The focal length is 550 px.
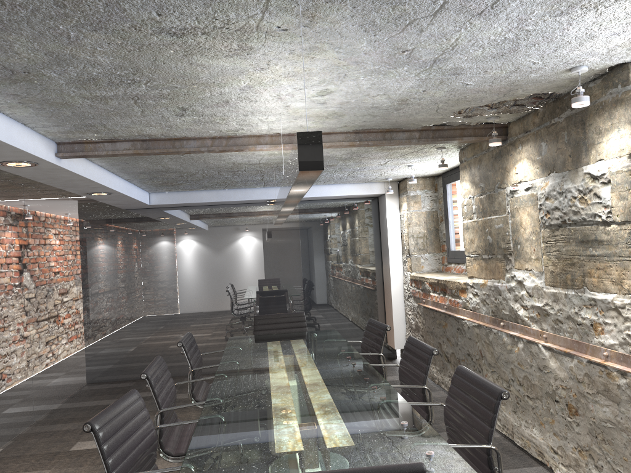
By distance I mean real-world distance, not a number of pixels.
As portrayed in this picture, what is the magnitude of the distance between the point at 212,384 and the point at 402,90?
5.99ft

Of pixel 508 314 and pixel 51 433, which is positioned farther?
pixel 51 433

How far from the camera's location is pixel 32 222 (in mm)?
5104

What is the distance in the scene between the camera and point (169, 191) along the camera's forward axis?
6.08 m

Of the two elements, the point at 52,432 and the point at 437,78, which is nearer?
the point at 437,78

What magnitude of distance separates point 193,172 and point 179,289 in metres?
2.16

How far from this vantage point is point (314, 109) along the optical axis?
291 cm

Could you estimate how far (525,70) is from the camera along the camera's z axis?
2.45 meters

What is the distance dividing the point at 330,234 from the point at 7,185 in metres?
3.49

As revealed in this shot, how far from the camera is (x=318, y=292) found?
6.66 meters

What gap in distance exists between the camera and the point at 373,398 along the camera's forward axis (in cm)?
250

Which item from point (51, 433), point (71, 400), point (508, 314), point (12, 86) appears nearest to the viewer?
point (12, 86)

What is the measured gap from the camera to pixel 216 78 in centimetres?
231

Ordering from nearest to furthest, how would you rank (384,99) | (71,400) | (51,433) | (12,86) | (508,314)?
(12,86) → (384,99) → (508,314) → (51,433) → (71,400)

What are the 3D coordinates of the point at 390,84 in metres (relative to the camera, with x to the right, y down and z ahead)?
(0.35, -0.71, 2.53)

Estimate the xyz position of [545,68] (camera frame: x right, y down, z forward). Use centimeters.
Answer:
(102, -75, 244)

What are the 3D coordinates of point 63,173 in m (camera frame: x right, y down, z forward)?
(-1.68, -0.42, 3.66)

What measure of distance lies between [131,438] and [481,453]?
1367 mm

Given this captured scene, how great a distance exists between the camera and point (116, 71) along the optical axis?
2150 millimetres

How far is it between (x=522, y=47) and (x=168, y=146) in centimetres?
216

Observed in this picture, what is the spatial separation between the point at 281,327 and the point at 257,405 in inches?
97.4

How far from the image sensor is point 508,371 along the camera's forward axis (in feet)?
12.3

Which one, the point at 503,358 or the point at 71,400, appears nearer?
the point at 503,358
